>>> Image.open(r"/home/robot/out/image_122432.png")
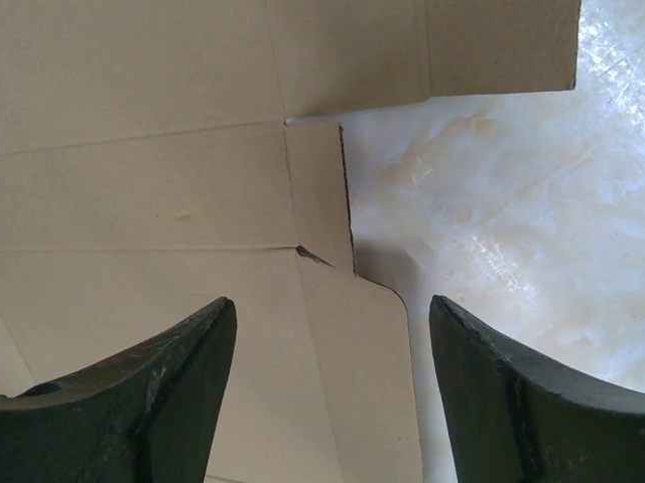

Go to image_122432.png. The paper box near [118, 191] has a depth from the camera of 24.5cm.
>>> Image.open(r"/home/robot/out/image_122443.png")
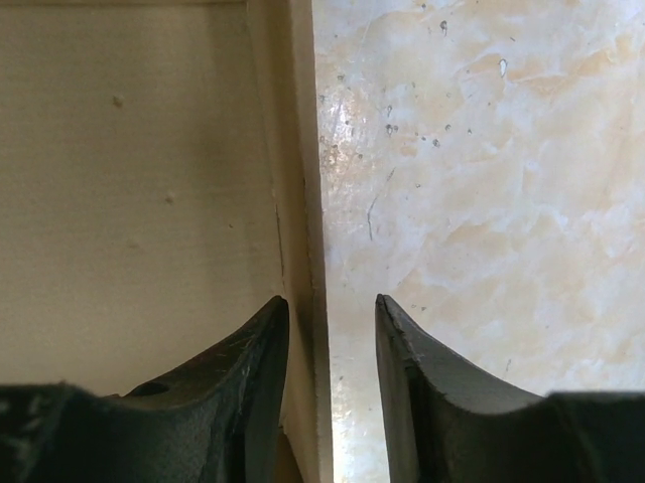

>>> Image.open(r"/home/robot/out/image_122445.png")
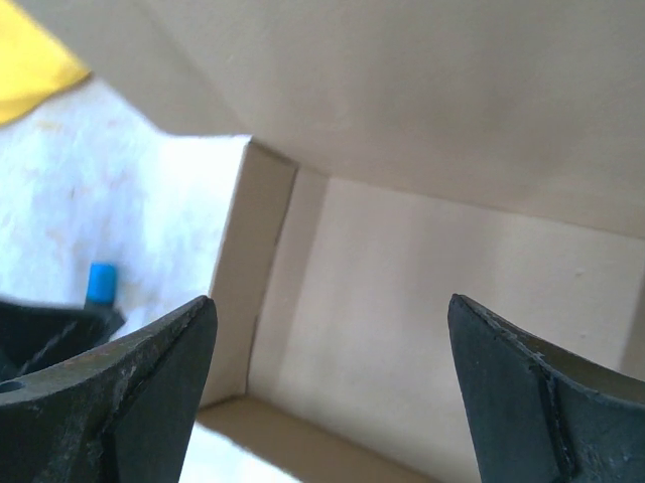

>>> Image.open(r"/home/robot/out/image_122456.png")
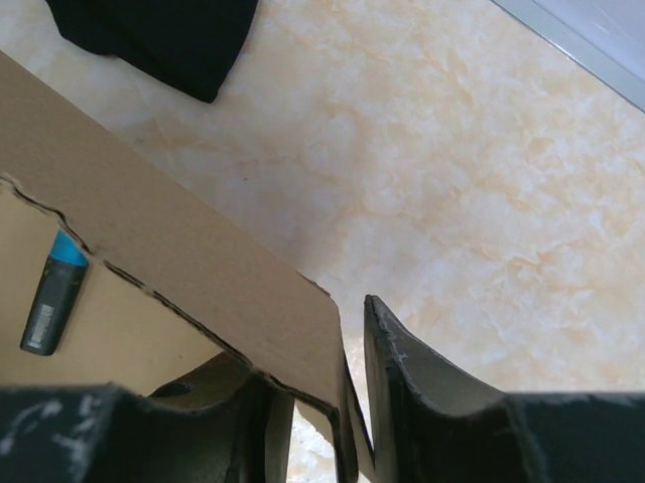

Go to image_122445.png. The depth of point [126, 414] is 8.7cm.
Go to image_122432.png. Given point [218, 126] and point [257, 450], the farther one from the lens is point [257, 450].
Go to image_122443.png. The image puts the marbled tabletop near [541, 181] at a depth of 19.1cm.
